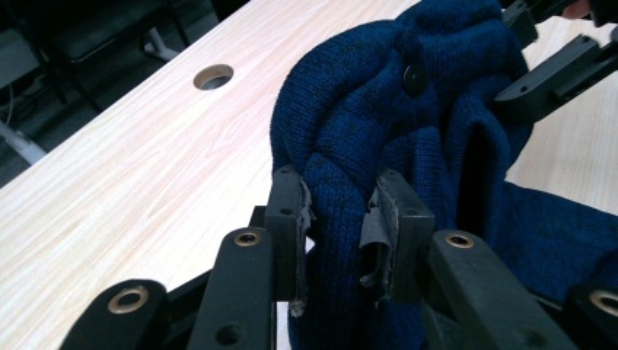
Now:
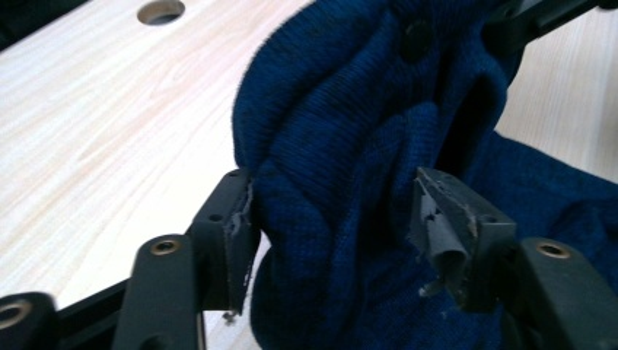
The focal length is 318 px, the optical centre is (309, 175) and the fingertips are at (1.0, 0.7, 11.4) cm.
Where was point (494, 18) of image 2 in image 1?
[509, 95]
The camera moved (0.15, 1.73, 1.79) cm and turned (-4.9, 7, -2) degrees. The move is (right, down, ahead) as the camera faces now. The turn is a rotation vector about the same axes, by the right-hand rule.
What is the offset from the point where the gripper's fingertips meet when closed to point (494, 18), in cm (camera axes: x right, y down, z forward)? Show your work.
Same point in image 1: (509, 95)
Lens distortion: small
Corrected for the turn = (509, 95) rotated by (4.9, -7, 2) degrees = (465, 78)
Disparity in y = 78 - 18 = 60 px
Pixels from centre = 78 - 175 = -97 px
Depth = (focal length × move down - pixels from centre × move ahead) / disparity = (318 × 1.73 - (-97) × 1.79) / 60 = (550.14 - (-173.63)) / 60 = 723.77 / 60 = 12.1 cm
Right of the camera ≈ 7.2 cm
Down from the camera ≈ -6.1 cm
Offset = (right, down, depth) - fingertips = (7.2, -6.1, 12.1) - (1.0, 0.7, 11.4) = (6.2, -6.8, 0.7) cm
Would closing now pinch that exact spot? no
